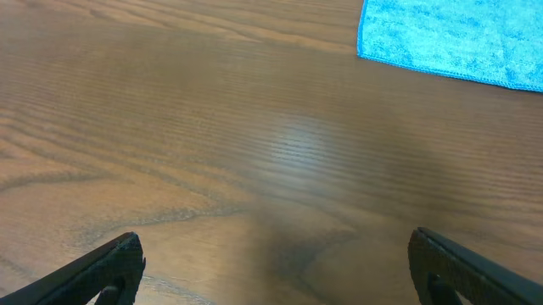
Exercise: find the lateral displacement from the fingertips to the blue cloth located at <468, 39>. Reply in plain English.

The side-to-side move that centers the gripper on the blue cloth located at <468, 39> is 21.3 centimeters right.

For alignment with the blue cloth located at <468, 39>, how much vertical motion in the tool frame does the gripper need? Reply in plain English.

The TCP, moving up or down in the tool frame to center on the blue cloth located at <468, 39>, needs to go 5.9 centimeters up.

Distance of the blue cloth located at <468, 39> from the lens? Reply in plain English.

Measured from the camera, the blue cloth located at <468, 39> is 29.3 centimeters away.

